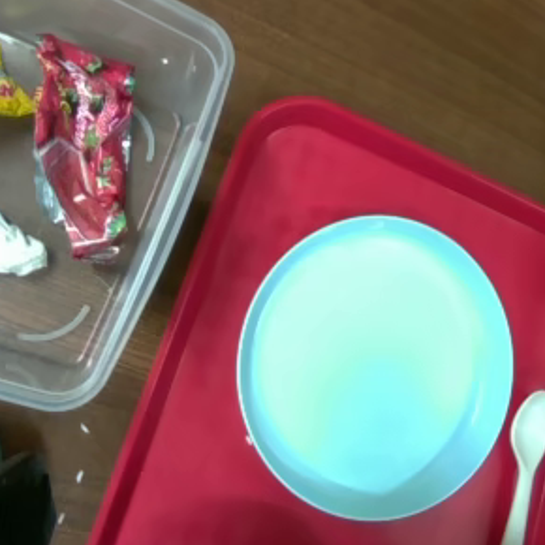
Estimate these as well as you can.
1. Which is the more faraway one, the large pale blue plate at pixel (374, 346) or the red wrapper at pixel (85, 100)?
My answer is the large pale blue plate.
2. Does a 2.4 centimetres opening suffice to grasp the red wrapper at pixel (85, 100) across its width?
nope
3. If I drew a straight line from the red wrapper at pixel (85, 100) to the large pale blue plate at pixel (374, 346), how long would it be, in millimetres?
Just about 223 millimetres.
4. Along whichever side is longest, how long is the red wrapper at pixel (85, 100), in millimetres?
Somewhere around 110 millimetres.
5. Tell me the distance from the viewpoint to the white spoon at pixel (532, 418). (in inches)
Roughly 16.7 inches from the viewpoint.
